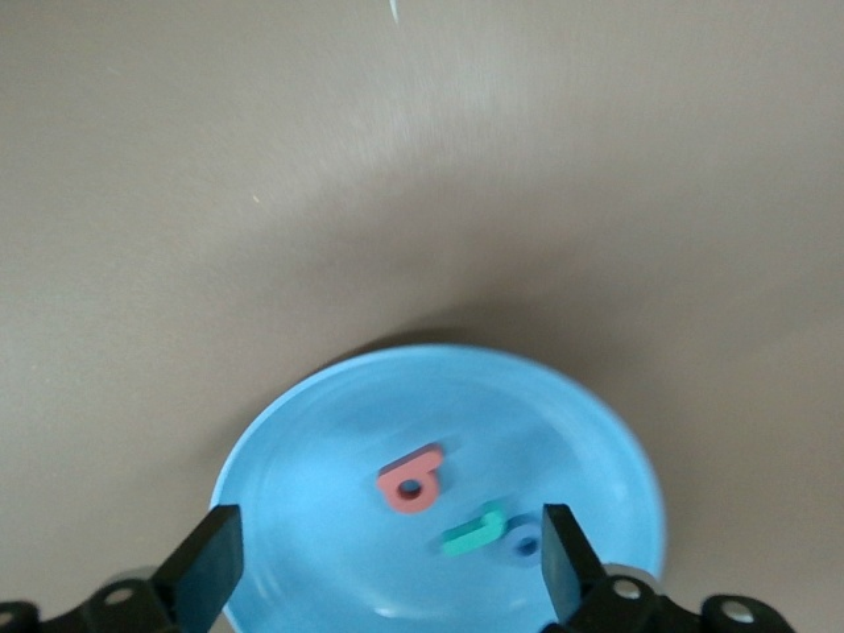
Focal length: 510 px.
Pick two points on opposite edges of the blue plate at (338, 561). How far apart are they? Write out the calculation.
True size ≈ 18.3 cm
Edge pixels: (215, 488), (657, 488)
Apparent size = 657 - 215 = 442 px
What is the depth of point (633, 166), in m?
0.20
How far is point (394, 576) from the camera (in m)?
0.24
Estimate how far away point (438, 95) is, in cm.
19.3
